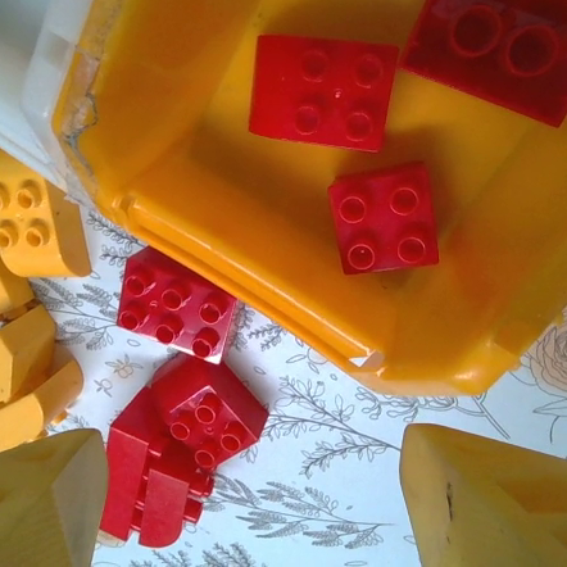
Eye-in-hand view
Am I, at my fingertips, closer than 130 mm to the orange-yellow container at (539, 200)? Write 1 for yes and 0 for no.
1
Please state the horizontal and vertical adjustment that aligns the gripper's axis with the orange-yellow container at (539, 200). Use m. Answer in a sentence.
The in-plane displacement from the gripper axis to the orange-yellow container at (539, 200) amounts to 0.071 m right and 0.033 m up.
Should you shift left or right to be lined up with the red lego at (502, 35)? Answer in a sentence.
Aligning the TCP with the red lego at (502, 35) requires a shift to the right.
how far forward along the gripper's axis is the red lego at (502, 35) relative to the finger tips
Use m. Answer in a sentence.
The axial distance from the jaws to the red lego at (502, 35) is 0.076 m.
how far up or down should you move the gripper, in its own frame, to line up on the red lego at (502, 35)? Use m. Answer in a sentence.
The gripper's vertical error to the red lego at (502, 35), expressed in its own frame, is 0.070 m up.
